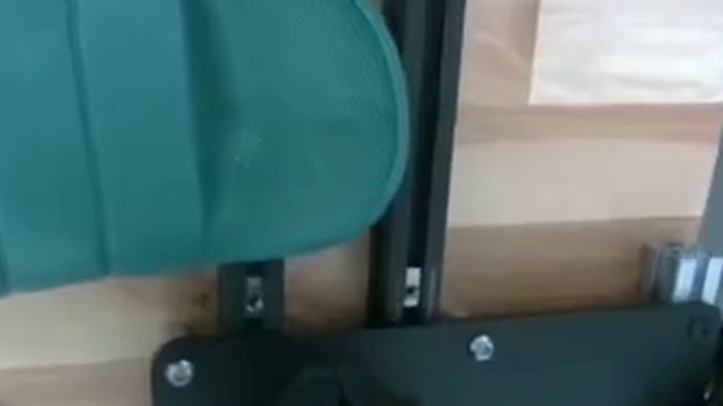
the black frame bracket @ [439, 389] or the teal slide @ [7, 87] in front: teal slide
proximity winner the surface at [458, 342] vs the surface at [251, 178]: surface at [251, 178]
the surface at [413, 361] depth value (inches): 9.8
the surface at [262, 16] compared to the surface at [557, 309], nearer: surface at [262, 16]
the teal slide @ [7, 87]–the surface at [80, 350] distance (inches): 4.7
